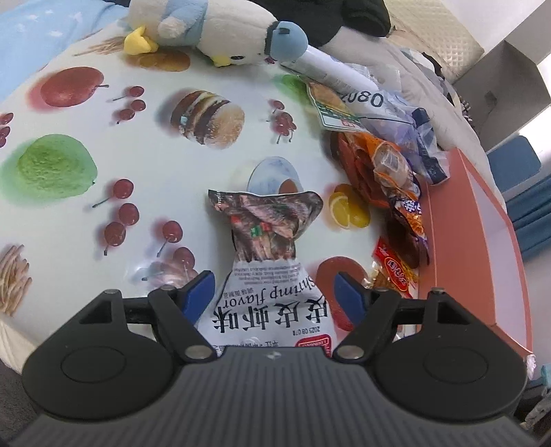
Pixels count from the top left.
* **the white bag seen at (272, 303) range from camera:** 18cm
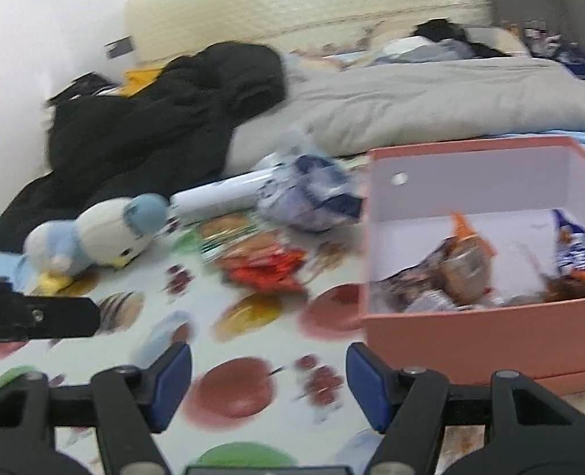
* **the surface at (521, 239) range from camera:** 53cm
